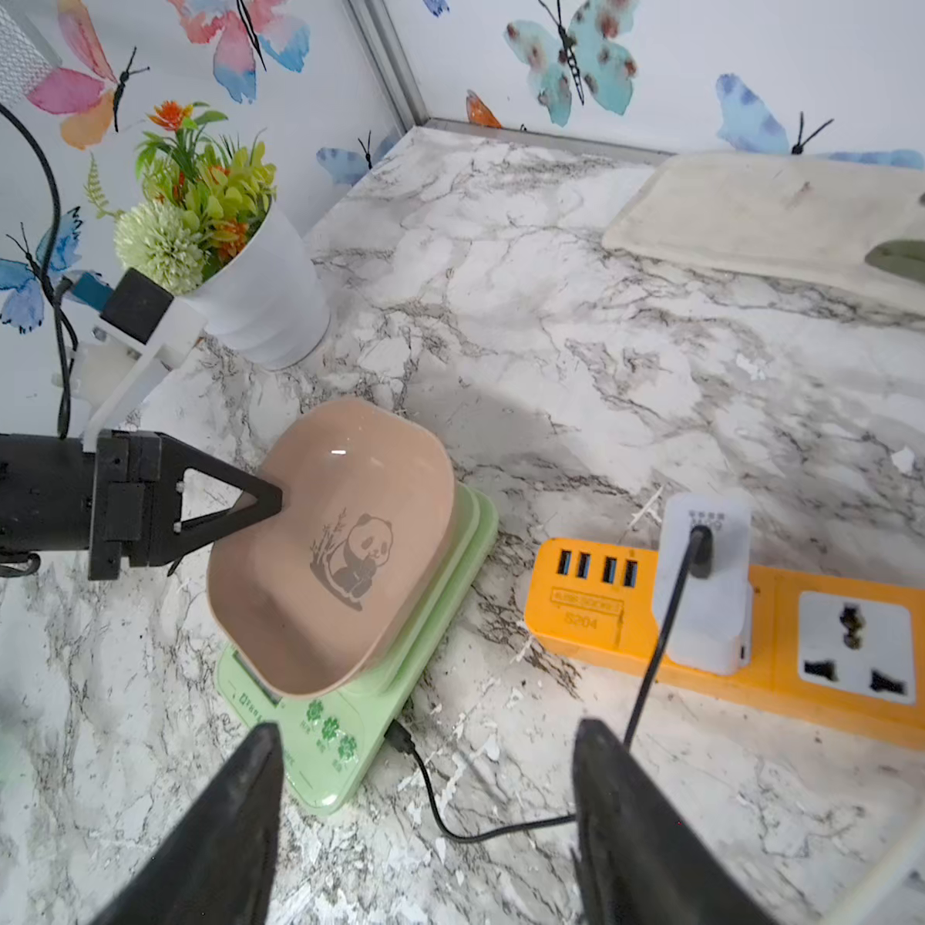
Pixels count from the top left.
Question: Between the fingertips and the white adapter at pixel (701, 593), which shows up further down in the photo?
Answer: the fingertips

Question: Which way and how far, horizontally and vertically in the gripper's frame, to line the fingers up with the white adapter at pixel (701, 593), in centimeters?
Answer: right: 10.1 / down: 3.3

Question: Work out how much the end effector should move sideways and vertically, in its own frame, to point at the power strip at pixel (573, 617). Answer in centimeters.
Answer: right: 6.8 / down: 6.8

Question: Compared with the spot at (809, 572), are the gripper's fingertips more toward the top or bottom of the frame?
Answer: bottom

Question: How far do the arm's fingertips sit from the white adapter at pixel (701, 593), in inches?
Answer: 5.3

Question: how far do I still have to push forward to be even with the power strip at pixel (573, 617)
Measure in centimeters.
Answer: 10.8

